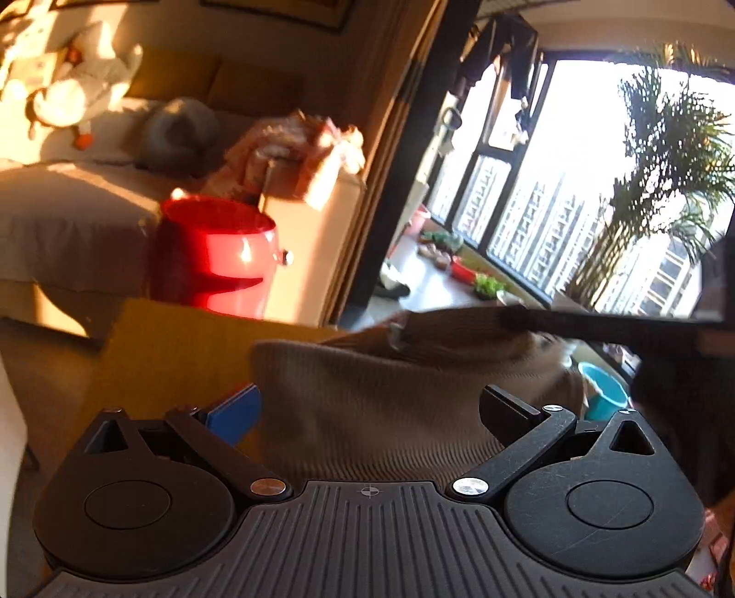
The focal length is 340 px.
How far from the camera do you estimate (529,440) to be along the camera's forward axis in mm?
77

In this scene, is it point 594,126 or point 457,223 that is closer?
point 594,126

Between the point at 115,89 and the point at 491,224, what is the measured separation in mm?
2967

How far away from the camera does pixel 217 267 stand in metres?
0.49

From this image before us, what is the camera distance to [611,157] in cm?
180.0

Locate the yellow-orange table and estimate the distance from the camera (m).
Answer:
(151, 331), 0.286 m

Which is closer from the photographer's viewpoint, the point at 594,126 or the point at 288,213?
the point at 288,213

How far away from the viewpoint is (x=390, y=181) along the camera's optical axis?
1307 millimetres

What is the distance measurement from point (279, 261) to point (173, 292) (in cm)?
20.5

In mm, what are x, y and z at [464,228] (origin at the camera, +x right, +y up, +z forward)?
(977, 773, 3354)

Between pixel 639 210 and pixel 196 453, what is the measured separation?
2099 millimetres

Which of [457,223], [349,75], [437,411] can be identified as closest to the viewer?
[437,411]

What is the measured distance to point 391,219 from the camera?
56.41 inches

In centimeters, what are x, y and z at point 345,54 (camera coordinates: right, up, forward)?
(-10.3, 113.1, 125.8)

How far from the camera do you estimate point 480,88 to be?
3.05m

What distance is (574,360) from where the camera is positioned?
5.759ft

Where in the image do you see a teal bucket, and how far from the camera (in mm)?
(606, 388), 1454 mm

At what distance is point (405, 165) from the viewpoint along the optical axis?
1310mm

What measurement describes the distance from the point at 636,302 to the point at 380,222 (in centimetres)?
160.5
